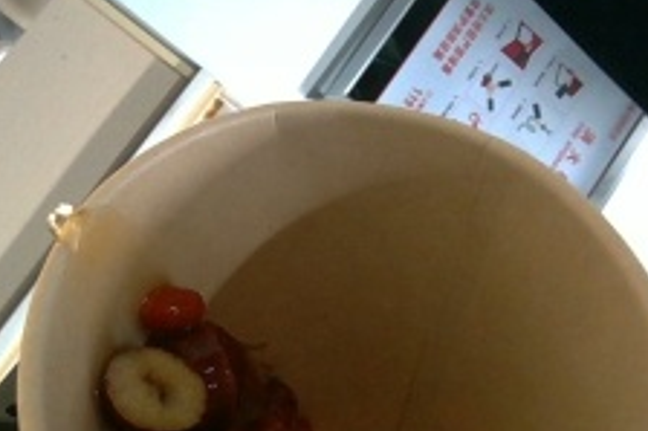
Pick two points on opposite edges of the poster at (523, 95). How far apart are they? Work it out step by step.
Physical span ≈ 57.8 cm
Edges: (429, 27), (609, 157)
Apparent span = √((609 - 429)² + (157 - 27)²) = 222 px
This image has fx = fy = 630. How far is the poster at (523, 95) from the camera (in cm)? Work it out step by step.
Distance = focal length × physical span / apparent span = 630 × 57.8 / 222 = 164.0 cm
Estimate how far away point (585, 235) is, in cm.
8.5
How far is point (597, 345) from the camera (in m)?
0.085
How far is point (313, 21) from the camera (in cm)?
146.1
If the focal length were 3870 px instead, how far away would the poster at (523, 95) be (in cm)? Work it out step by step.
Distance = focal length × physical span / apparent span = 3870 × 57.8 / 222 = 1007.6 cm
